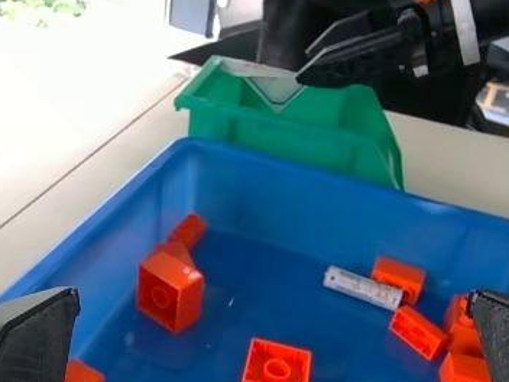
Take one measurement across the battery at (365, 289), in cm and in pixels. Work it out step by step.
Actual size: about 4.6 cm
Edge pixels: (325, 275), (401, 302)
Size in pixels = sqrt((401 - 325)^2 + (302 - 275)^2) = 81 px
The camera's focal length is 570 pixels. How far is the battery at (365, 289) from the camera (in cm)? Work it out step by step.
Depth = focal length * actual size / size in pixels = 570 * 4.6 / 81 = 32.4 cm
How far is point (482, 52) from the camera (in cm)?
36.5
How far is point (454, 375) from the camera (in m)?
0.27
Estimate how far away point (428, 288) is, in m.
0.35
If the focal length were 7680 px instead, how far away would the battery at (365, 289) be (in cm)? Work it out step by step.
Depth = focal length * actual size / size in pixels = 7680 * 4.6 / 81 = 436.1 cm
